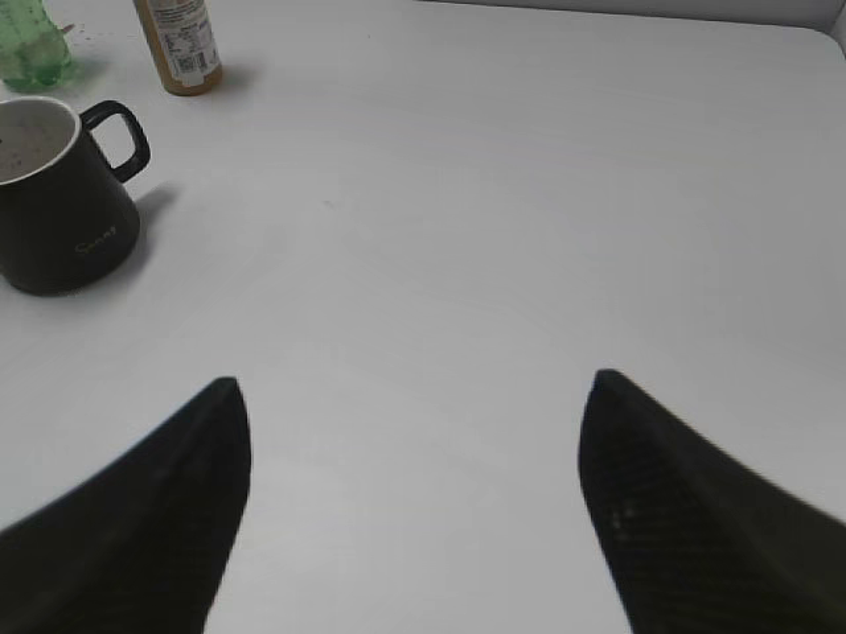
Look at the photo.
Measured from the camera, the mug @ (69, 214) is 370 millimetres away.
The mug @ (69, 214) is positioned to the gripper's left.
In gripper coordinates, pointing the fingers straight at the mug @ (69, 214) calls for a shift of 193 millimetres to the left and 39 millimetres down.
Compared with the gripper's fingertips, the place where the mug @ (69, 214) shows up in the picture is higher.
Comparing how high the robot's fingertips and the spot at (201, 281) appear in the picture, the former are lower.
